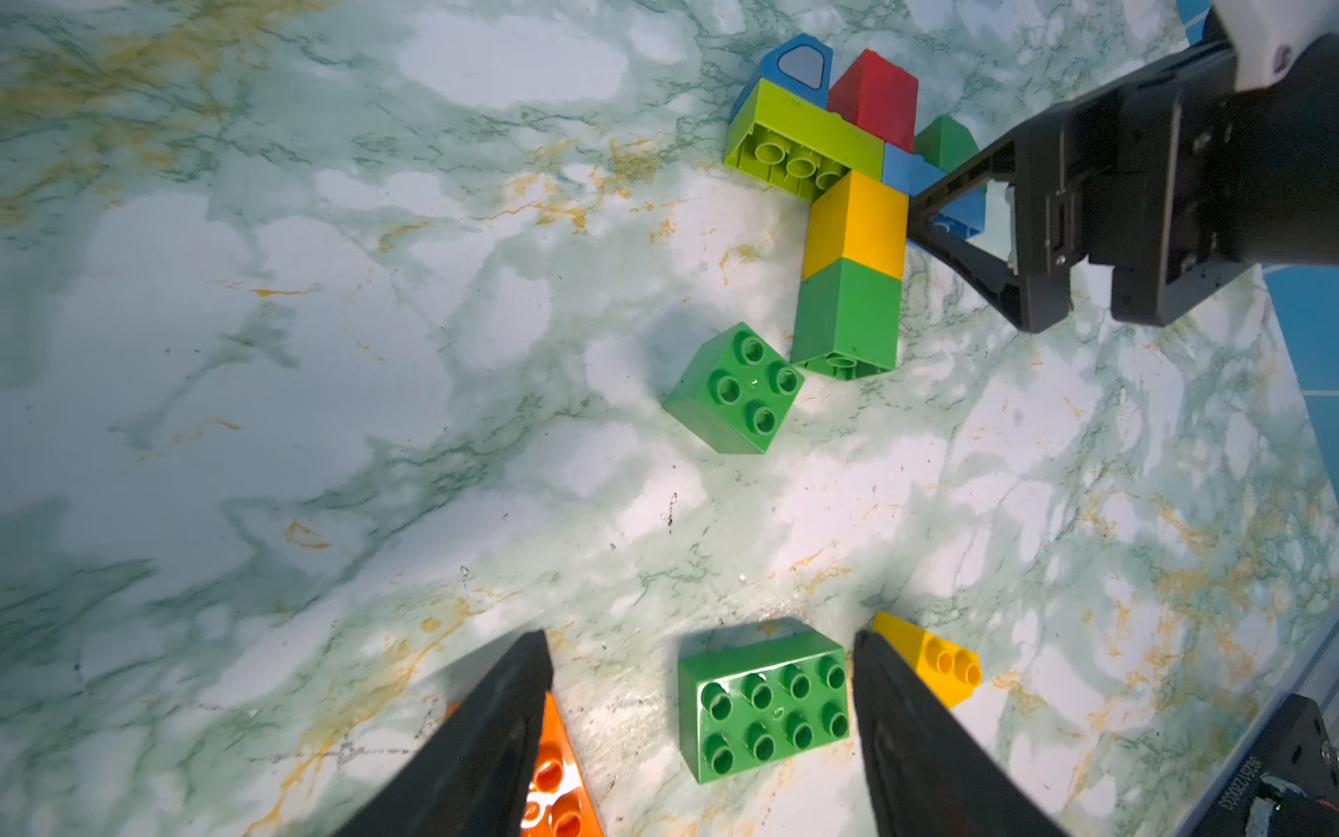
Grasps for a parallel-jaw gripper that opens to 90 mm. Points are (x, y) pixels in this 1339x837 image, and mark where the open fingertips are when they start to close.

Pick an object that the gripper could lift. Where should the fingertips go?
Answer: [[754, 615], [760, 774]]

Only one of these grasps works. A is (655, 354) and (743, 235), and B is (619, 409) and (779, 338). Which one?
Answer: B

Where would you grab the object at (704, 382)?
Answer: [[635, 444], [787, 349]]

